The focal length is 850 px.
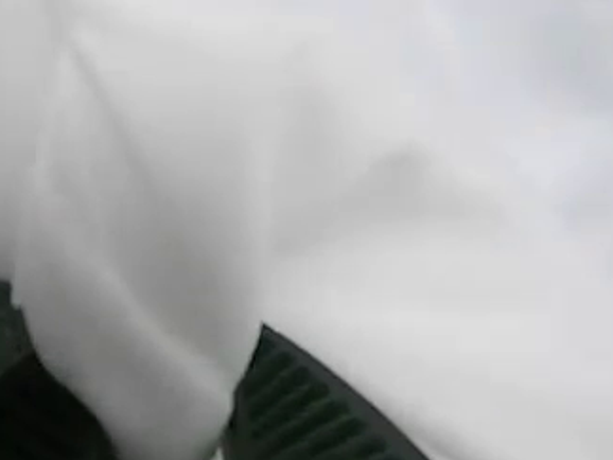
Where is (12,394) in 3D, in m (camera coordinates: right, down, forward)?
(-0.036, 0.020, 0.103)

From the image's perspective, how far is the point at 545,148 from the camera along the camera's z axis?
0.453ft

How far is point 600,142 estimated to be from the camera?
14.2 cm

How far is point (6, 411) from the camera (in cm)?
10.0

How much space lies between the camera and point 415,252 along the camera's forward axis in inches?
5.12

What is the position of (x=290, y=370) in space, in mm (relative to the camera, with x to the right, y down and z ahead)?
(-2, 18, 113)

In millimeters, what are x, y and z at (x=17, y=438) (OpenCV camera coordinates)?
(-33, 24, 96)

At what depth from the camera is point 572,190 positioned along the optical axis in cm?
14.1

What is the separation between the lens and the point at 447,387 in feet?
0.45

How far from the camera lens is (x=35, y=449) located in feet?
0.31

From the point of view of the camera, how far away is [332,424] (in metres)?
0.10

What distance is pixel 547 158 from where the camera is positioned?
0.454 feet
